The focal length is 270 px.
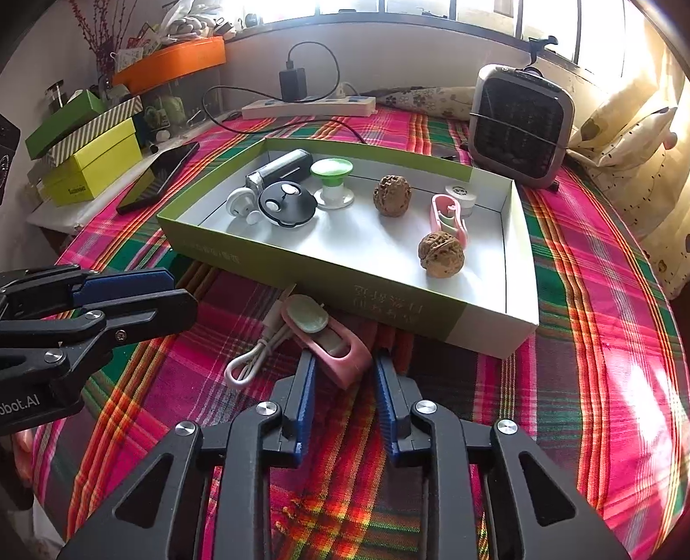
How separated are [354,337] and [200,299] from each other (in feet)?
0.341

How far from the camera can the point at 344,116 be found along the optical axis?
0.409 metres

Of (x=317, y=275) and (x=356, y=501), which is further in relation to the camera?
(x=317, y=275)

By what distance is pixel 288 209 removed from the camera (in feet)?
0.603

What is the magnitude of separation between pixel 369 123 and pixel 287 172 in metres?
0.234

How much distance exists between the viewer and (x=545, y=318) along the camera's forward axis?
13.8 centimetres

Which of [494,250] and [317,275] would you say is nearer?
[317,275]

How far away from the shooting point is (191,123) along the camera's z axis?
1.518 ft

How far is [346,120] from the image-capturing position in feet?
1.260

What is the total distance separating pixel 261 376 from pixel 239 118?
21.41 inches

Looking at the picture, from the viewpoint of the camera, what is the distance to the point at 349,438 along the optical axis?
103 mm

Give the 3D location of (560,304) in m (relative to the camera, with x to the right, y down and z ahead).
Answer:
(0.150, 0.016, 0.144)

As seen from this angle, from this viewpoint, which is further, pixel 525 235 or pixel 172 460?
pixel 525 235

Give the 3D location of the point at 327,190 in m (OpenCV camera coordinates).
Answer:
(-0.014, -0.071, 0.205)

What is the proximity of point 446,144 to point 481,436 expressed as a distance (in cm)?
36.0

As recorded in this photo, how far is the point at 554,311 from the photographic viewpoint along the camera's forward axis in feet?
0.463

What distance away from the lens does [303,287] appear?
14.1 cm

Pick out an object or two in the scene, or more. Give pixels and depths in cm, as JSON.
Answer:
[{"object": "pink clip", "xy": [331, 340], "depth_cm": 11.8}, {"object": "cardboard box", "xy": [388, 296], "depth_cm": 12.0}, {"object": "pink holder", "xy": [345, 361], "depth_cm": 11.0}]
